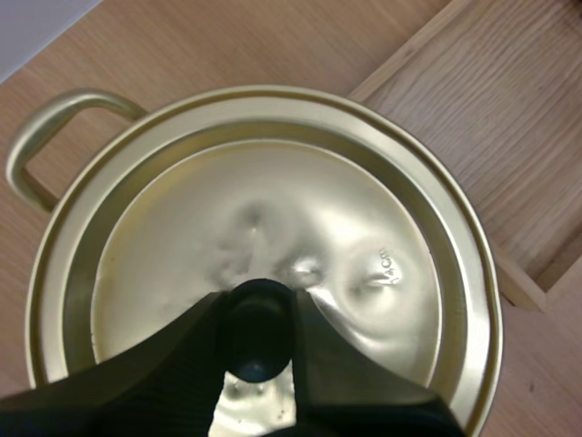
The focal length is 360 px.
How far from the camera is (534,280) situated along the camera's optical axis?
206 millimetres

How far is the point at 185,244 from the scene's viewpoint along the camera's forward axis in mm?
139

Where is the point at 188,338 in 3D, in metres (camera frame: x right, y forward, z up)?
(-0.028, 0.090, -0.031)

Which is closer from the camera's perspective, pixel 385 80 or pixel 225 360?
pixel 225 360

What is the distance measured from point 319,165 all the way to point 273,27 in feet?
0.41

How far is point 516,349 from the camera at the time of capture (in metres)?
0.21

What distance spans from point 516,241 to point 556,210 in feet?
0.11

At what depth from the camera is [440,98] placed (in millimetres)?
211

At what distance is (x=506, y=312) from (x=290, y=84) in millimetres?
191

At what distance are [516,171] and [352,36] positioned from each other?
13.0 cm

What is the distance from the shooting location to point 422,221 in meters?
0.14

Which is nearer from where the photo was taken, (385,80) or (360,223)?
(360,223)

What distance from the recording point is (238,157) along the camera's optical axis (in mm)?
139

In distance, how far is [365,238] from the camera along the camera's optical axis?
137mm

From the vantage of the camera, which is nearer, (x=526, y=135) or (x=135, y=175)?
(x=135, y=175)

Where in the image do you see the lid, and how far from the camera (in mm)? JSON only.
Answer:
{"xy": [273, 218], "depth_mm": 139}

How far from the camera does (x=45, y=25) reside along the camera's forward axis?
0.20 metres

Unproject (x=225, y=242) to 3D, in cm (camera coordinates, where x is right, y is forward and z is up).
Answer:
(-2.8, 13.9, -1.0)
